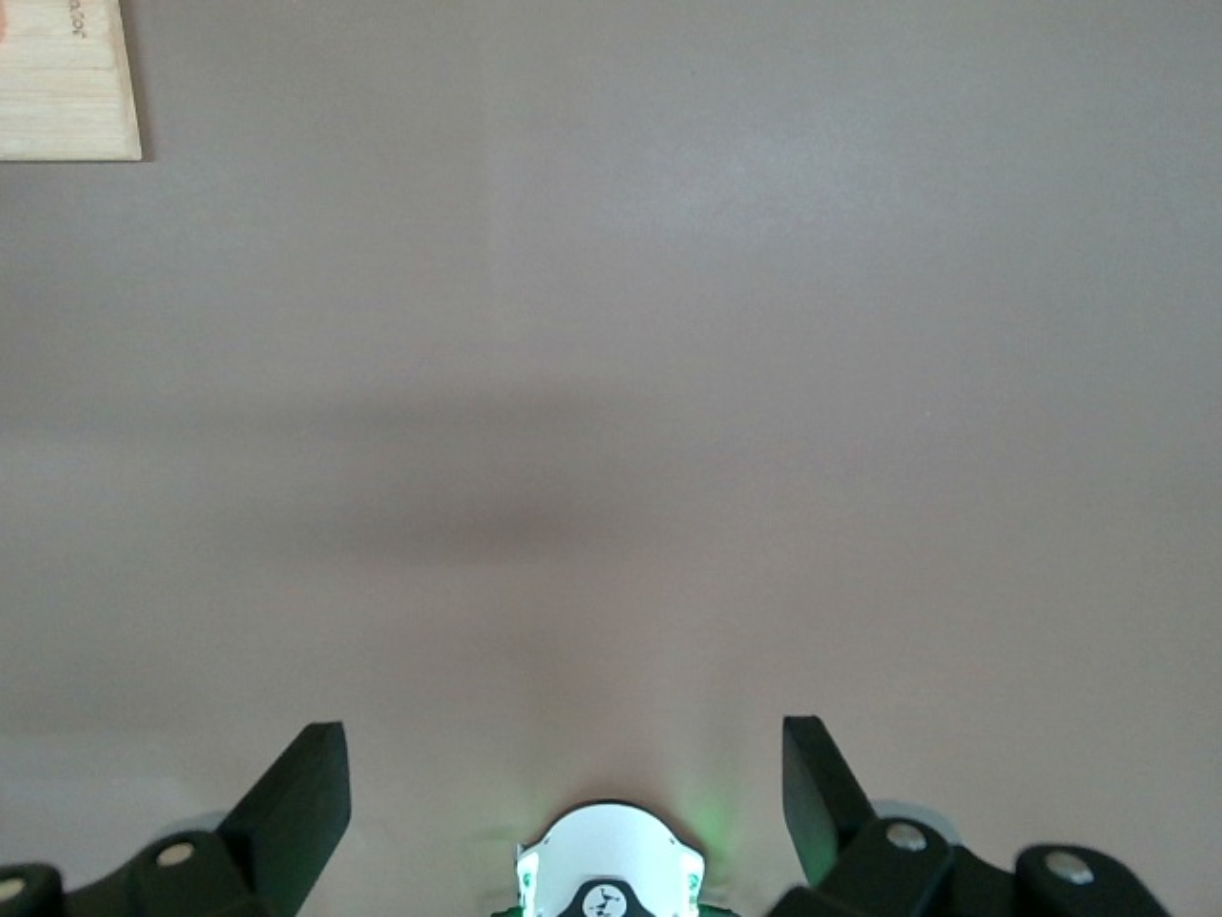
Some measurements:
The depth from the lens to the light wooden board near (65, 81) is 581 millimetres.
